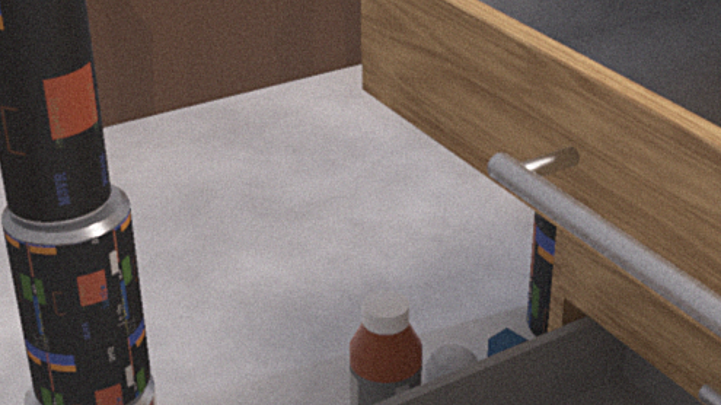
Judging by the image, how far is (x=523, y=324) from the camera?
91.8 cm

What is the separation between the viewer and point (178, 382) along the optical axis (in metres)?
0.86

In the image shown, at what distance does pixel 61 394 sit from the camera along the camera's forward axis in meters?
0.65

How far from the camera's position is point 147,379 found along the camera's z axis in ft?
2.24

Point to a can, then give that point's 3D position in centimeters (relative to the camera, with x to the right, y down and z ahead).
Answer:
(80, 309), at (-14.6, 5.6, 62.4)

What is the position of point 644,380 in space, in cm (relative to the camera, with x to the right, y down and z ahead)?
(19.6, 12.3, 82.0)

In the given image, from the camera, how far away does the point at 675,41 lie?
2.178 feet

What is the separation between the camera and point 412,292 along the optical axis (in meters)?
0.96

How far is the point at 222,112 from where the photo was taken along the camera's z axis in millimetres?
1235

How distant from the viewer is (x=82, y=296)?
0.62 m

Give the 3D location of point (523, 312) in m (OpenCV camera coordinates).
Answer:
(0.128, 0.086, 0.931)
